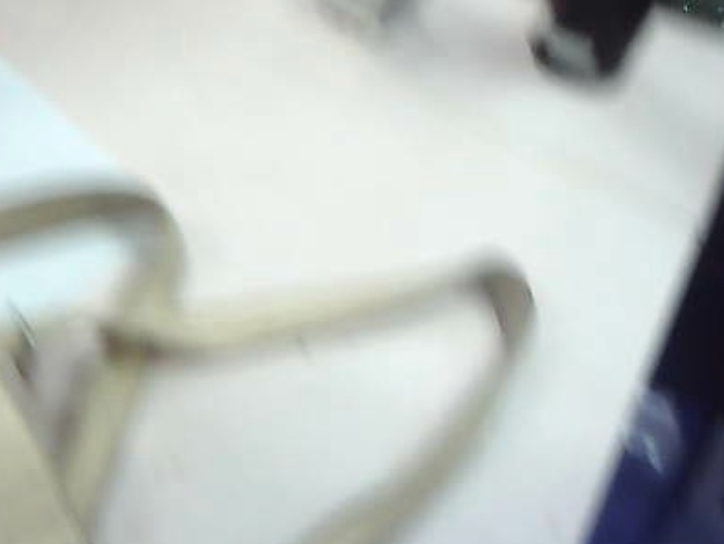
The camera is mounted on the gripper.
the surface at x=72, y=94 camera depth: 0.478 m.
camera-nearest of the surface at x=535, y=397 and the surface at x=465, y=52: The surface at x=535, y=397.
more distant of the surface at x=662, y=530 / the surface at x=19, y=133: The surface at x=662, y=530.
